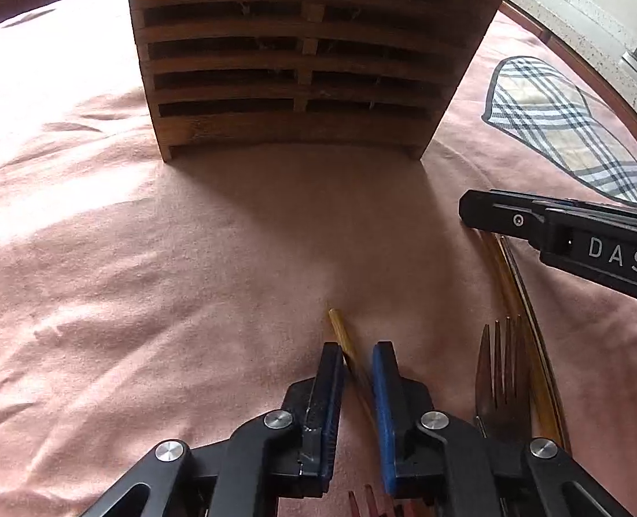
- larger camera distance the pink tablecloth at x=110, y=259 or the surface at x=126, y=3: the surface at x=126, y=3
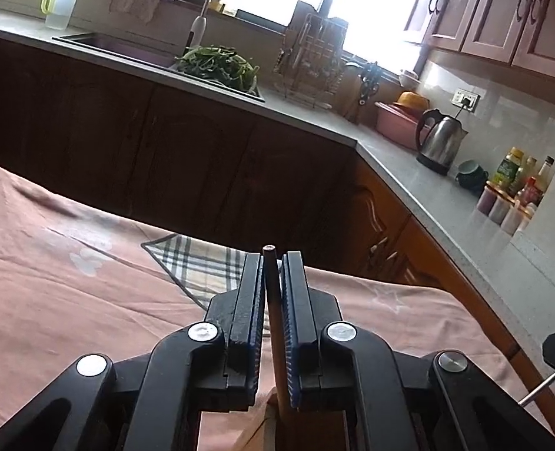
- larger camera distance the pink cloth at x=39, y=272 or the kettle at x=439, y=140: the kettle
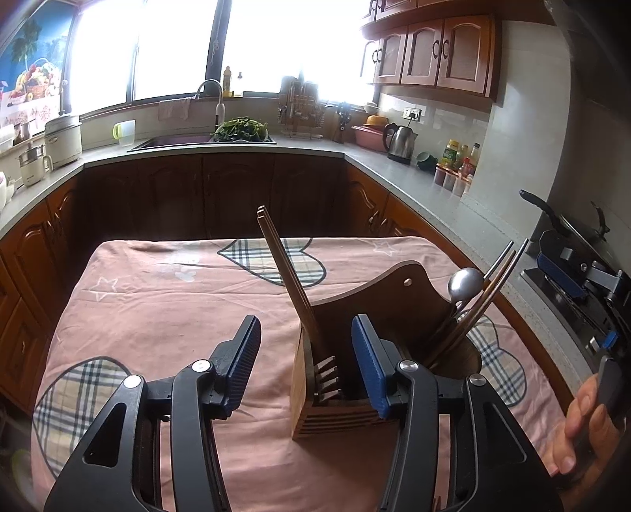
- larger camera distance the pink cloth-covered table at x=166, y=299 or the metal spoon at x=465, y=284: the pink cloth-covered table
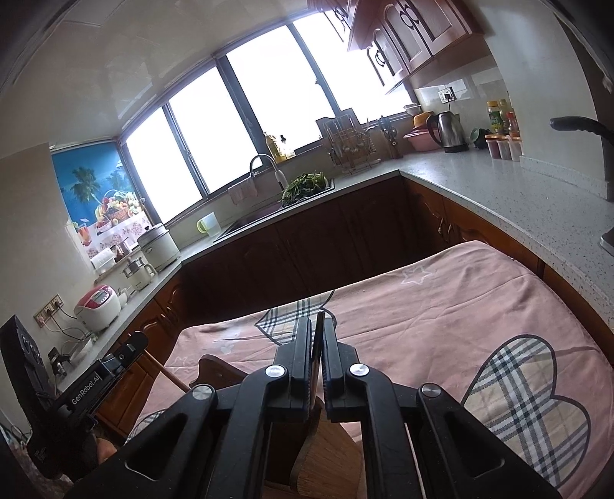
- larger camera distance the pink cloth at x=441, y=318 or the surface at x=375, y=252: the surface at x=375, y=252
